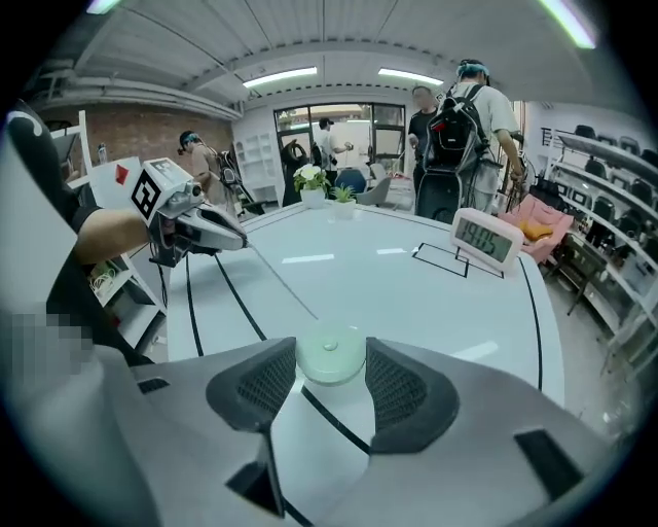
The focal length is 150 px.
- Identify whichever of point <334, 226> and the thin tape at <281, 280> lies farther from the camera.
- point <334, 226>
